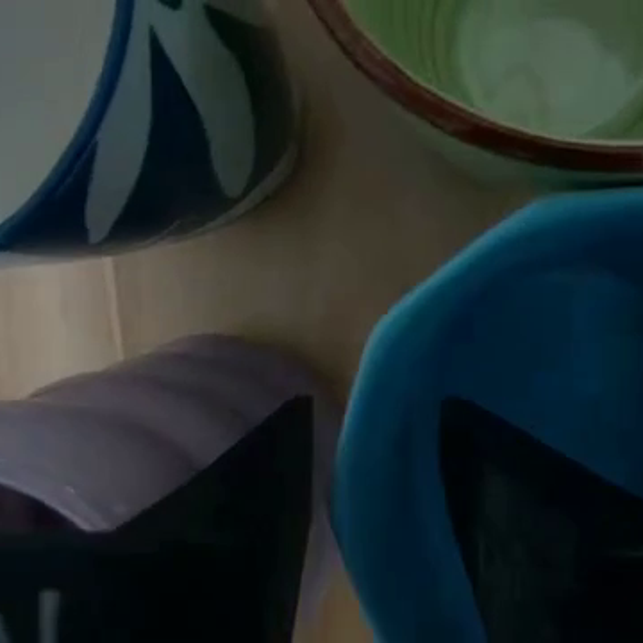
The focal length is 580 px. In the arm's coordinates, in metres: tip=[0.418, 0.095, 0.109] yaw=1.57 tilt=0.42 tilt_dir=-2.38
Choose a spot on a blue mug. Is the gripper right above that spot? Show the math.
Blue mug: at (617, 358)
Going straight down, the gripper lands at: (387, 427)
Error right in the image ≈ 0.049 m
Error up in the image ≈ 0.009 m
Image right, in the arm's axes = (cos(yaw), sin(yaw)) = (cos(1.57), sin(1.57)) = (0.001, 1.000)
Image up, in the arm's axes = (-sin(yaw), cos(yaw)) = (-1.000, 0.001)
Move = error right × image right + error up × image up = 0.049 × (0.001, 1.000) + 0.009 × (-1.000, 0.001) = (-0.009, 0.049) m
New position = tip + move = (0.418, 0.095) + (-0.009, 0.049) = (0.409, 0.144) m
Distance to move = √((-0.009)² + 0.049²) = 0.050 m
Lined up (within 0.02 m)? 0.050 ≥ 0.02, so no
